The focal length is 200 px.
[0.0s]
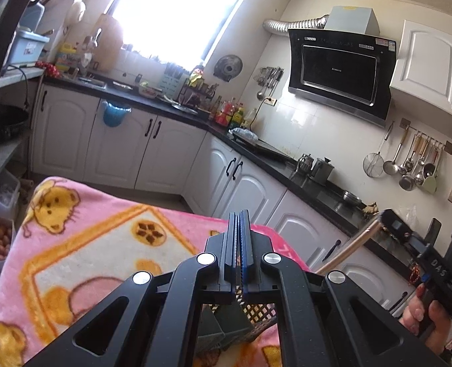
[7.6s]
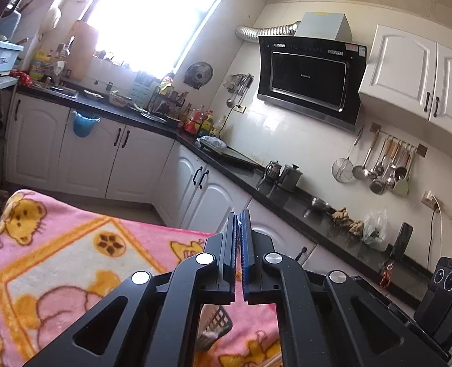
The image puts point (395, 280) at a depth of 49.5 cm.
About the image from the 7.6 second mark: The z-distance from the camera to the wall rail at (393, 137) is 96.1 cm.
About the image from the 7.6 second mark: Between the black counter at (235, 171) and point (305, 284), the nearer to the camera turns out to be point (305, 284).
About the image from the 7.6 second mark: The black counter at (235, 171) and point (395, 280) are 95.2 cm apart.
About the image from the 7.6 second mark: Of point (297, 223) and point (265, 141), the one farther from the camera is point (265, 141).
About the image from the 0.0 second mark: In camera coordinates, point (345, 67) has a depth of 103.7 cm.
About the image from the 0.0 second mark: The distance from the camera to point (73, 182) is 44.5 cm.
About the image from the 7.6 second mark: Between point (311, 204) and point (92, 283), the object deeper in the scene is point (311, 204).
